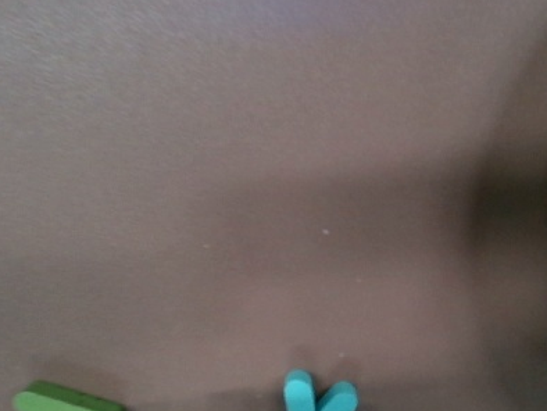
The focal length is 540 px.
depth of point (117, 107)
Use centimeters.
16.4 cm.

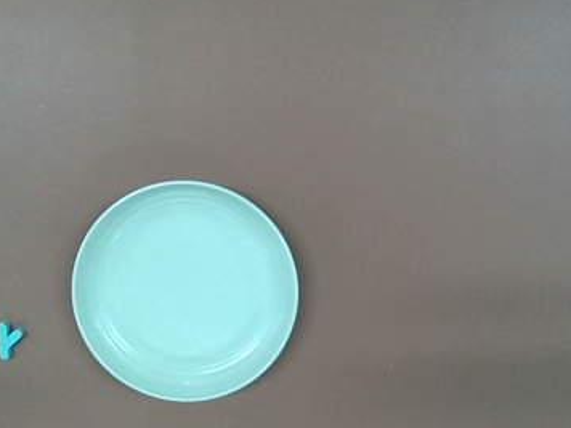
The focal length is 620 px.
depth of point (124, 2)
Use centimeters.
53.4 cm.

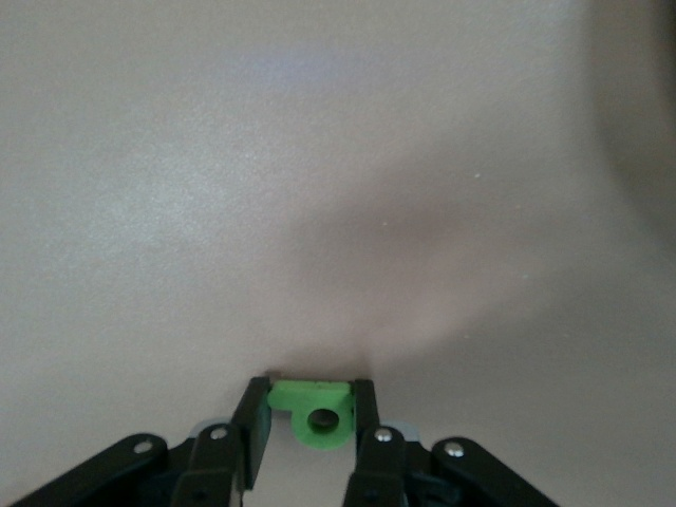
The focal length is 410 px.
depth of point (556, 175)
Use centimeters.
14.4 cm.

